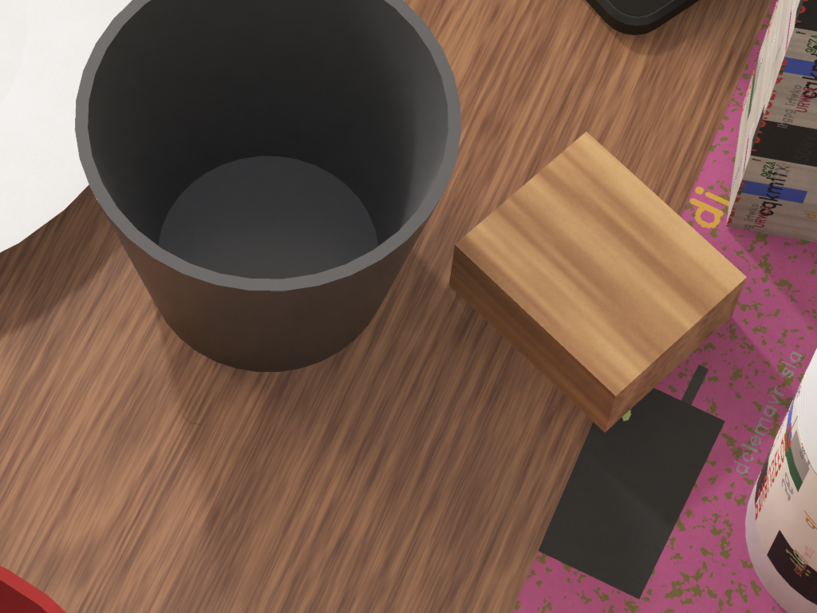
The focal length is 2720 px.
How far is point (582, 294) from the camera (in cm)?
67.7
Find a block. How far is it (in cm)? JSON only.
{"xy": [595, 280], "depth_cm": 67.9}
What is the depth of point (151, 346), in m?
0.692
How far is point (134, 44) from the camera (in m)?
0.650
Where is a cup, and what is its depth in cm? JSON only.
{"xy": [267, 164], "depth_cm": 71.1}
